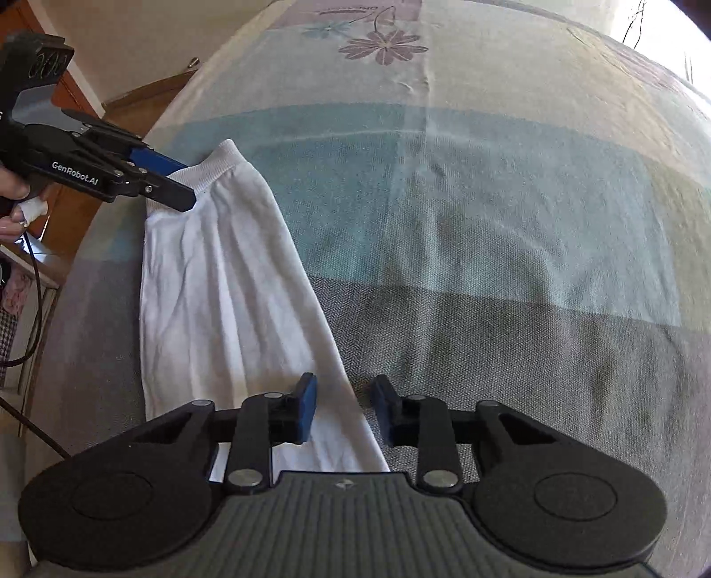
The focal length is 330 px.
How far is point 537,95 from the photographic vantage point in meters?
0.238

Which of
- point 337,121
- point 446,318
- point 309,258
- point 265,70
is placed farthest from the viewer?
point 265,70

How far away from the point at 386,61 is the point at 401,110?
0.345 ft

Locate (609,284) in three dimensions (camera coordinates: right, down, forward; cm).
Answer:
(17.2, -1.4, 16.4)

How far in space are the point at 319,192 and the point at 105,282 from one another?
0.625ft

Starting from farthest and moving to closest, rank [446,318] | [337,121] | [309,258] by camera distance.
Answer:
[337,121]
[309,258]
[446,318]

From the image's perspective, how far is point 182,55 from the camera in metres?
1.093

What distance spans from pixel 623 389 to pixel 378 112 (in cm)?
27.4

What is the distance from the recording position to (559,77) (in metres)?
0.253

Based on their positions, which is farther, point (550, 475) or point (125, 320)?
point (125, 320)

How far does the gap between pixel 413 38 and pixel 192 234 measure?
1.141 ft

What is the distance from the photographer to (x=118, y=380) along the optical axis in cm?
18.7

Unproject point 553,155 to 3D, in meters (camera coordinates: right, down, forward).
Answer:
(0.166, -0.120, 0.206)

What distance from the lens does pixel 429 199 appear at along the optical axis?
0.201 metres

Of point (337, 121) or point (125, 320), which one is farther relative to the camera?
point (337, 121)

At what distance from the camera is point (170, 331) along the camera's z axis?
0.189m

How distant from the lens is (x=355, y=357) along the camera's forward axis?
171 mm

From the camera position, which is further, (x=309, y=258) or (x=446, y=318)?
(x=309, y=258)

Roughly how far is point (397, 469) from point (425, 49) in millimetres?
405

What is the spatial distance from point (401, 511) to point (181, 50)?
1786 mm

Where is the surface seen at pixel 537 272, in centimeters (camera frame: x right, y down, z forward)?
(11.4, -2.0, 17.2)

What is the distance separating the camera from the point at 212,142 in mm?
263

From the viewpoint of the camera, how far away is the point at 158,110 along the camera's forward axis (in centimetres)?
126.5
